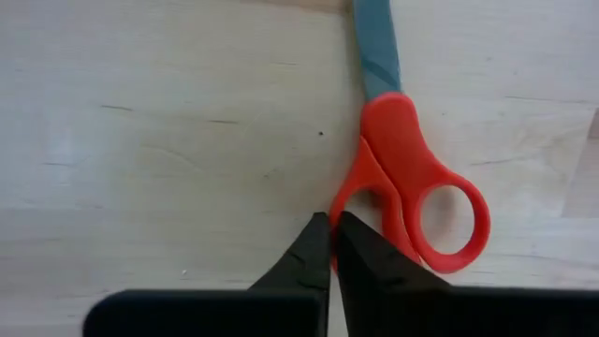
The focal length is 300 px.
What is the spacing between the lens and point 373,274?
63 mm

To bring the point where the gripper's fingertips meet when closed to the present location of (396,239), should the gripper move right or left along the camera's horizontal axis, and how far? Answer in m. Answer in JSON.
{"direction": "right", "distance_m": 0.022}

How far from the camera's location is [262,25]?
0.283ft

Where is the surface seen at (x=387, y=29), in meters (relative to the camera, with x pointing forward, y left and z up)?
(0.089, -0.025, 0.042)

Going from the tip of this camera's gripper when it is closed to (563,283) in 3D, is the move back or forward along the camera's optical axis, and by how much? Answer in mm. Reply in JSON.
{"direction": "forward", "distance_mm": 18}

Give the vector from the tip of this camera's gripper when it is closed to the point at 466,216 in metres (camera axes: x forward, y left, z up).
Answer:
(0.003, -0.051, 0.002)

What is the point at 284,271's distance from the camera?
64 millimetres

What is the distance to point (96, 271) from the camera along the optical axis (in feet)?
0.336

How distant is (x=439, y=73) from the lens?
9.6 cm

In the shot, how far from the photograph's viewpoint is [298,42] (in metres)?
0.089

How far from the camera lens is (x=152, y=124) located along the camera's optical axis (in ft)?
0.297

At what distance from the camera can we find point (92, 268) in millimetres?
102

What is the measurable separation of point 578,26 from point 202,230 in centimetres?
13.9

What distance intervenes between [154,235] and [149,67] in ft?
0.175

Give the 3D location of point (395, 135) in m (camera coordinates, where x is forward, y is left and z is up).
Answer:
(0.095, -0.029, 0.011)

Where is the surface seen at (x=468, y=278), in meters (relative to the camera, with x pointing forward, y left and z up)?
(0.121, -0.067, -0.043)

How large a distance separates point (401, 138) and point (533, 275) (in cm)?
8.9

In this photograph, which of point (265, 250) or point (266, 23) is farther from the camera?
point (265, 250)

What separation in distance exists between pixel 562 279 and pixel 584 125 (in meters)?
0.066

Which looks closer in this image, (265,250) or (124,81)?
(124,81)

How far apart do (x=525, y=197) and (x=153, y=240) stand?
135 mm

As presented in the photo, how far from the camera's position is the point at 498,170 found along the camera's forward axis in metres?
0.108

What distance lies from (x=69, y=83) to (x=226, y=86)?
0.044 m

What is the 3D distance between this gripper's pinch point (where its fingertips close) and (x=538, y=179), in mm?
79
